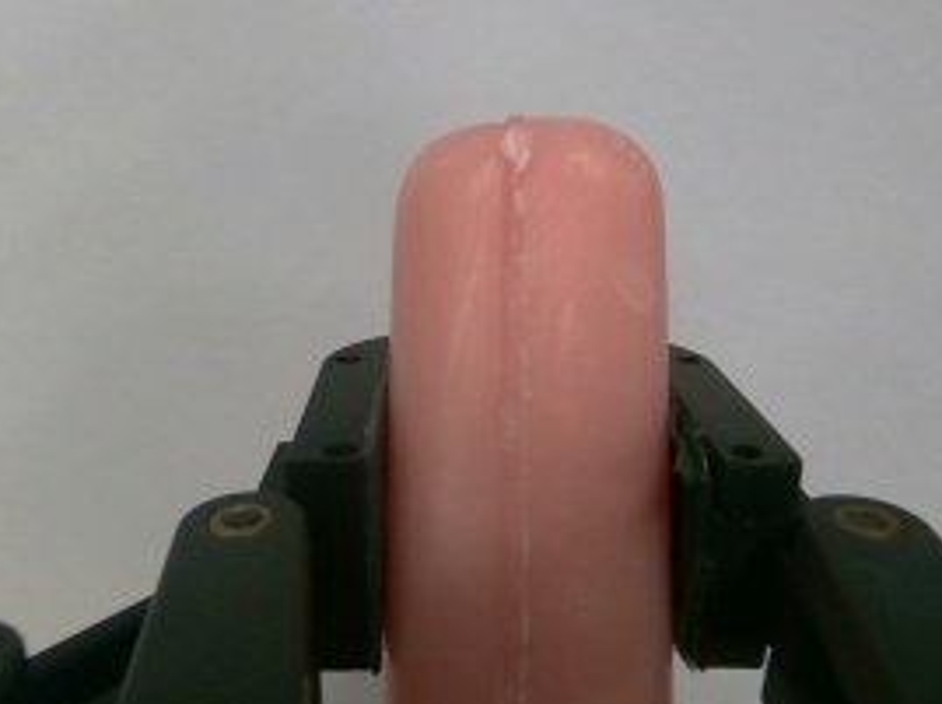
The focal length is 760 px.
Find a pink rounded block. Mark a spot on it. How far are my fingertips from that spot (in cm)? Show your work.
Where the fingertips would meet: at (530, 434), depth ≈ 11.2 cm
Pink rounded block: at (527, 597), depth ≈ 8.1 cm
Ahead = object depth - fingertip depth = 8.1 - 11.2 = -3.1 cm
Right of the fingertips ≈ -0.3 cm
Down from the fingertips ≈ 1.7 cm
Straight-line distance = sqrt(ahead^2 + right^2 + down^2) = sqrt((-3.1)^2 + (-0.3)^2 + 1.7^2) = 3.5 cm
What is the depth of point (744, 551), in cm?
8.0
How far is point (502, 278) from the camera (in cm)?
8.3
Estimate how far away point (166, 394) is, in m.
0.160
